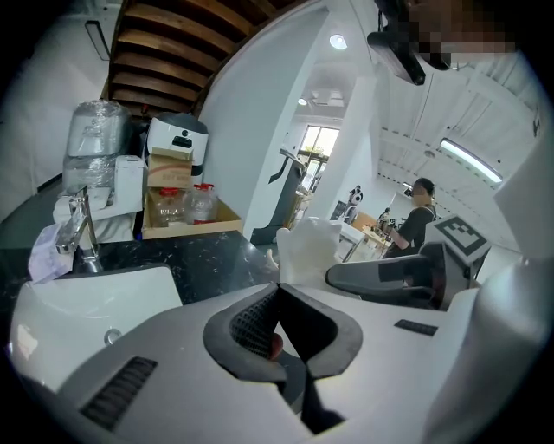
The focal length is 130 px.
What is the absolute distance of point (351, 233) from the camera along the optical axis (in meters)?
1.598

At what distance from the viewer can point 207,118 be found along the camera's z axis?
50.52 inches

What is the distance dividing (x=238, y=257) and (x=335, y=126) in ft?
23.919

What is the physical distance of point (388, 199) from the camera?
4146 millimetres

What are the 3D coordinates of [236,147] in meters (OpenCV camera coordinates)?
(-0.307, -0.554, 0.891)

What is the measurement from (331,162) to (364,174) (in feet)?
13.683

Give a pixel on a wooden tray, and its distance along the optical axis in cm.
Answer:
[187,228], 58.0 cm

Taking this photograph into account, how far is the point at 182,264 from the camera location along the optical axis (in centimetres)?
29.4

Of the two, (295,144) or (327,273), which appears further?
(295,144)

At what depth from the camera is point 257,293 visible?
0.278 feet

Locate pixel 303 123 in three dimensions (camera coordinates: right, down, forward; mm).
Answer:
(1346, -5072, 5818)

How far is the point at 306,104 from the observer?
16.570 feet

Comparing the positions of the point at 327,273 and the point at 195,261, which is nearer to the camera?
the point at 327,273

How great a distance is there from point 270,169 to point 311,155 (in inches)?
239.90

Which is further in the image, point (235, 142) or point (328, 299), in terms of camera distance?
point (235, 142)

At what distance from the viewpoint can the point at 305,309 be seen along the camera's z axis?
0.239 ft

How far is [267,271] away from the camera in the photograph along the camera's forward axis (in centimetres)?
38.8

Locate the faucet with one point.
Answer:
(81,230)

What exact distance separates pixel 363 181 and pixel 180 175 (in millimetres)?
5629
